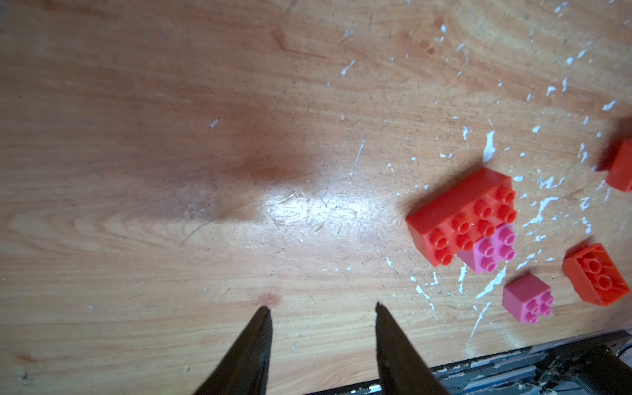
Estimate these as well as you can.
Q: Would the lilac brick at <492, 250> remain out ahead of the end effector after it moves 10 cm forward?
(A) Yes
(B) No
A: B
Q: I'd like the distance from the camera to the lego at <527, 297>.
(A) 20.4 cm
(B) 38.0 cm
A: A
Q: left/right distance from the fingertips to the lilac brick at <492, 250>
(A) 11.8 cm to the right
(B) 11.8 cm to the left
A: A
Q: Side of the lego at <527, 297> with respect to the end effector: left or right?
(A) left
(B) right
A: B
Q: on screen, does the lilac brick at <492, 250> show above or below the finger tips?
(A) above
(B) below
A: A
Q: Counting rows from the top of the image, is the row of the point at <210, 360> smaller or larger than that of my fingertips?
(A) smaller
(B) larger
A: B
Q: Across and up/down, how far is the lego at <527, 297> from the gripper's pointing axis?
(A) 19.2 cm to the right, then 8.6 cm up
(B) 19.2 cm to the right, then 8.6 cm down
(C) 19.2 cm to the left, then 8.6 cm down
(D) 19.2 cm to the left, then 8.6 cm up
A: B
